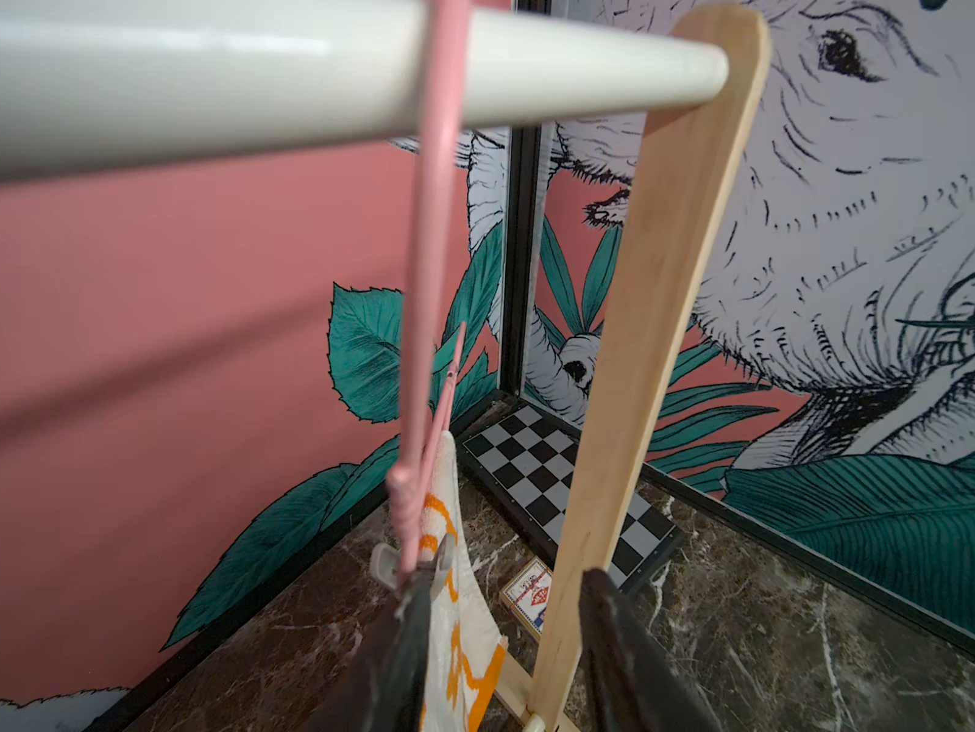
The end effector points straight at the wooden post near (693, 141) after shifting 5.6 centimeters right and 8.6 centimeters up.
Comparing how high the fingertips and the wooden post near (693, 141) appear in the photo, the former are lower.
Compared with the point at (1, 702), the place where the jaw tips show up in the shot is higher.
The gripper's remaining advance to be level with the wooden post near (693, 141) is 6.8 centimeters.
